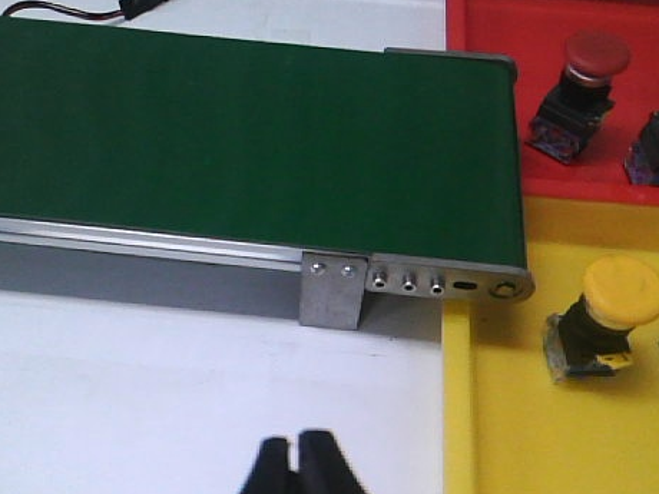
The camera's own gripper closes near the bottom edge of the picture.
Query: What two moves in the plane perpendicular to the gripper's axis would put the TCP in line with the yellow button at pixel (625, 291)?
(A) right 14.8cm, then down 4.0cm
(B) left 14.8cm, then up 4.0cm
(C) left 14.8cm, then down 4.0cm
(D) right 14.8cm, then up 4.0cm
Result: A
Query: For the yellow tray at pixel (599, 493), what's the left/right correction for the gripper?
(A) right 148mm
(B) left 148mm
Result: A
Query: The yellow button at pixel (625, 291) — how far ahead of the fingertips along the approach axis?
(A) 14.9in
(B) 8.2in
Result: B
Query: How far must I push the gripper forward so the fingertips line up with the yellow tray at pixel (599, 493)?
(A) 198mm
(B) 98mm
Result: A
